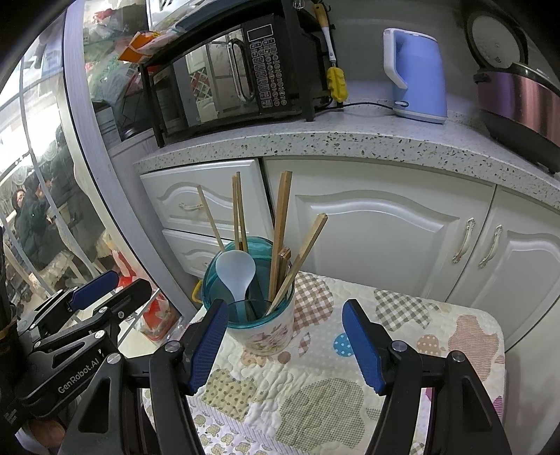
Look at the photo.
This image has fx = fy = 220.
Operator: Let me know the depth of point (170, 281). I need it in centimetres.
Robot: 79.2 cm
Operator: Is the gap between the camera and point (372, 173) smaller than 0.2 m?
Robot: no
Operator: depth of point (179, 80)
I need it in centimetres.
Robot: 40.3 cm
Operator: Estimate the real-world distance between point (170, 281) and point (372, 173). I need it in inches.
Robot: 32.0 in
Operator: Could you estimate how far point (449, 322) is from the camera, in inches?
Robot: 10.8 in
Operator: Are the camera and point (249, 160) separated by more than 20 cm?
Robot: yes
